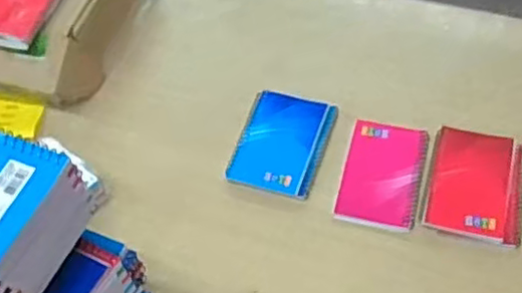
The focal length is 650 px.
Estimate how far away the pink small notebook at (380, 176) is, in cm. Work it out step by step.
Endpoints: (390, 125), (372, 227)
Actual size ~ 11.2 cm
Size in pixels = sqrt((390 - 372)**2 + (227 - 125)**2) = 104 px
Distance from the camera = focal length * actual size / size in pixels = 650 * 11.2 / 104 = 70.0 cm
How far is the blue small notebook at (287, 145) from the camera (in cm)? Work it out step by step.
Endpoints: (298, 97), (264, 191)
Actual size ~ 11.2 cm
Size in pixels = sqrt((298 - 264)**2 + (191 - 97)**2) = 100 px
Distance from the camera = focal length * actual size / size in pixels = 650 * 11.2 / 100 = 72.8 cm
